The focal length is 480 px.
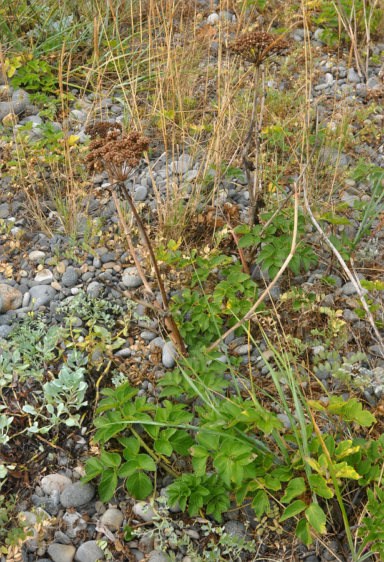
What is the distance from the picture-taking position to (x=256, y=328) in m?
2.24

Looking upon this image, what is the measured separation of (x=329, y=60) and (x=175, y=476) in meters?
3.46

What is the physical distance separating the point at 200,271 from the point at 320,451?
940mm

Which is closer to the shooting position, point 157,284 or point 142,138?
point 142,138

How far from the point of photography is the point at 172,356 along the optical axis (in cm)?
206

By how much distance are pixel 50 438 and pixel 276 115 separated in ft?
8.12

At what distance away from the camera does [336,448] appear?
158 cm

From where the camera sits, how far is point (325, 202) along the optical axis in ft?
8.74

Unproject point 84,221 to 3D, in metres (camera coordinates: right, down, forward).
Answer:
(-0.60, -0.33, 2.66)

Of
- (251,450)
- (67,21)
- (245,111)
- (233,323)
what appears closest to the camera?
(251,450)

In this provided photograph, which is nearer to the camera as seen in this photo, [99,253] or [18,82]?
[99,253]

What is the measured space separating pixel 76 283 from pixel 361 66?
9.59 ft

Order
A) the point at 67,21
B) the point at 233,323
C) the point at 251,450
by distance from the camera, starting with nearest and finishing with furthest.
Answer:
1. the point at 251,450
2. the point at 233,323
3. the point at 67,21

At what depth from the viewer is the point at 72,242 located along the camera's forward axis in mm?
2471

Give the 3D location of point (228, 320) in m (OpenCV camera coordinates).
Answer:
(0.17, 0.18, 2.17)

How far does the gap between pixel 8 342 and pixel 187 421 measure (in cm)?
93

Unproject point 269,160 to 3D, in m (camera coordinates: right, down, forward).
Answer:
(0.49, -0.75, 3.01)

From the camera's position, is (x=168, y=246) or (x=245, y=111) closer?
(x=168, y=246)

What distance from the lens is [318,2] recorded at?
3.86 metres

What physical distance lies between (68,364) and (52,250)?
31.9 inches

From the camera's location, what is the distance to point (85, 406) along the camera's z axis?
6.41ft

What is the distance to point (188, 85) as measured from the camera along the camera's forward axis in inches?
128

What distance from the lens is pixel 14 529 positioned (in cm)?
157
